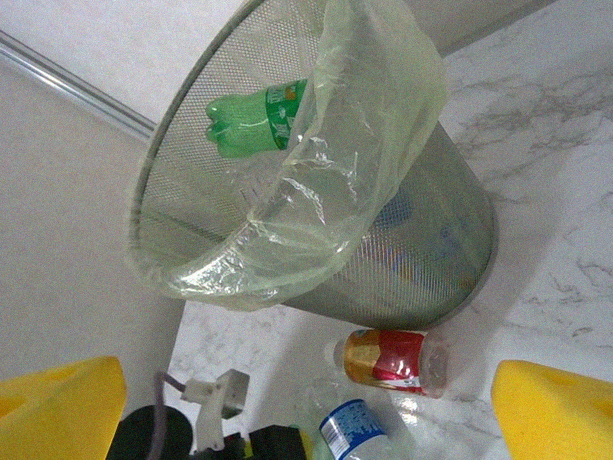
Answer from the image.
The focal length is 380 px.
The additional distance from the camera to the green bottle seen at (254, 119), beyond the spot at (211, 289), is 126 millimetres.
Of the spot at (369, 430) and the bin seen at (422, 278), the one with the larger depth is the spot at (369, 430).
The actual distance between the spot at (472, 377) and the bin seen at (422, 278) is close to 123 millimetres.
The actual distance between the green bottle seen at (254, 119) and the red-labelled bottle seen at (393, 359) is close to 259 millimetres.
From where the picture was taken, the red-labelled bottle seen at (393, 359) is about 353 millimetres away.
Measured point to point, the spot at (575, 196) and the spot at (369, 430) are 299 millimetres apart.
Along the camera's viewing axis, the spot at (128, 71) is 717 millimetres out.
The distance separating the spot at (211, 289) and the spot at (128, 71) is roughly 666 millimetres.
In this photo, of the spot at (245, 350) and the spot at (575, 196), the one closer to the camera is the spot at (575, 196).
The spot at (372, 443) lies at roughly 364 millimetres from the camera.
